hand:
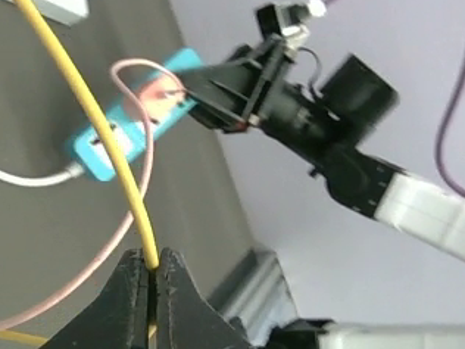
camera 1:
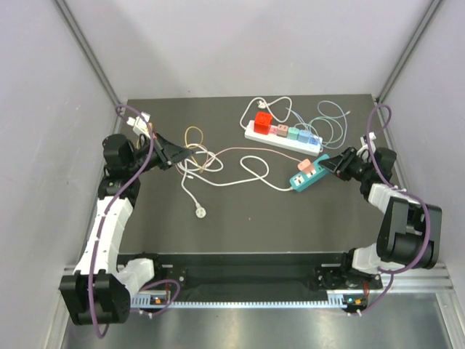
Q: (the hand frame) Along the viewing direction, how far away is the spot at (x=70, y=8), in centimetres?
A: 58.5 cm
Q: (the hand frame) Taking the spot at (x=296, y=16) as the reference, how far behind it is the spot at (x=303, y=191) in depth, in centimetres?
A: 32.3 cm
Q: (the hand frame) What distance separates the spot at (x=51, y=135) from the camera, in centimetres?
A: 54.9 cm
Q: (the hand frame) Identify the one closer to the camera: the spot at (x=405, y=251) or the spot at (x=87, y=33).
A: the spot at (x=87, y=33)
